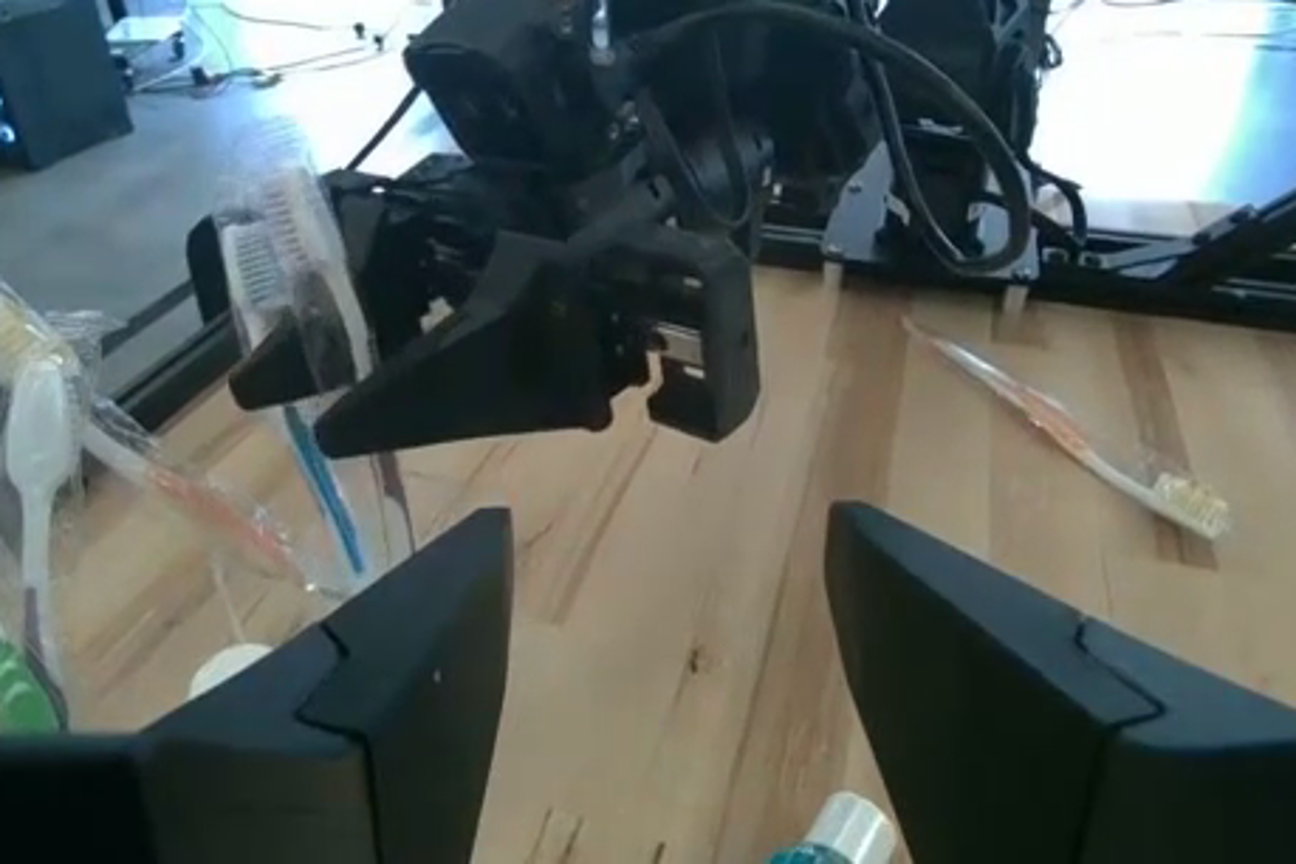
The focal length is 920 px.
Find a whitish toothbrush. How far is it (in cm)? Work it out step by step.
Pixel: (40, 408)
Endpoints: (40, 357), (40, 673)
Apparent span = 673 - 357 = 316 px
Real span ≈ 7.5 cm
Distance = focal length * real span / apparent span = 920 * 7.5 / 316 = 21.8 cm
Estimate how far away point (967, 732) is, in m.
0.07
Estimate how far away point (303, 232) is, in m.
0.24
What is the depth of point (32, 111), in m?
3.11
